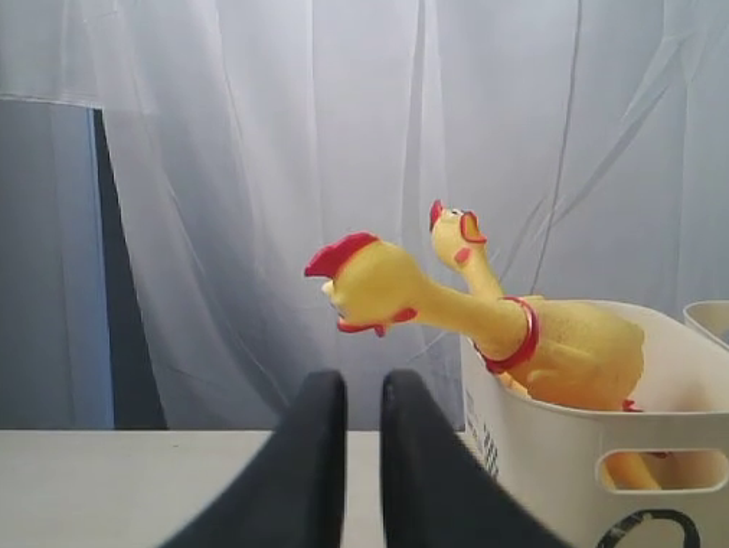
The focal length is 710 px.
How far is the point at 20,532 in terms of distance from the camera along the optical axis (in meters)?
0.561

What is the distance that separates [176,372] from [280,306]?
8.23 inches

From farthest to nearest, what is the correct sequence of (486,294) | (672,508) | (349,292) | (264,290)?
(264,290) > (486,294) > (672,508) > (349,292)

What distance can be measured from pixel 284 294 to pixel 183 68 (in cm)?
29.8

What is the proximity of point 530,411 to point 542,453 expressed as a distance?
26mm

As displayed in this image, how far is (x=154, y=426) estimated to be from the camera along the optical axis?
3.461ft

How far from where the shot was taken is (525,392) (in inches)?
18.61

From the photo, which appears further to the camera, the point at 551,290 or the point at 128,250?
the point at 128,250

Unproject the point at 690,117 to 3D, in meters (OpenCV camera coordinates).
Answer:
(0.367, -0.177, 0.799)

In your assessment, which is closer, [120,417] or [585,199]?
[585,199]

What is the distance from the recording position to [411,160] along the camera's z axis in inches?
32.41

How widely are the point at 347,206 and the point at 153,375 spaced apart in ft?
1.322

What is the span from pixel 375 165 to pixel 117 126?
333mm

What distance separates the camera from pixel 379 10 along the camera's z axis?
0.783 m

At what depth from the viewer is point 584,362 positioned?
1.576 feet

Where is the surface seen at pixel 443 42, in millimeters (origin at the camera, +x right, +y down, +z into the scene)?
(89, -262, 791)

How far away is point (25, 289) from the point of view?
3.494 feet

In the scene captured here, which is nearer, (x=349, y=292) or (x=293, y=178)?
(x=349, y=292)

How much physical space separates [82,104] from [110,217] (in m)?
0.168

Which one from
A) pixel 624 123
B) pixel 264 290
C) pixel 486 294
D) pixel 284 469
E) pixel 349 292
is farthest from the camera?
pixel 264 290

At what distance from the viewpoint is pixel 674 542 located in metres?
0.444

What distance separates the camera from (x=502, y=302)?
0.472 m

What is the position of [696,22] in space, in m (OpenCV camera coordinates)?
(0.365, -0.277, 0.776)
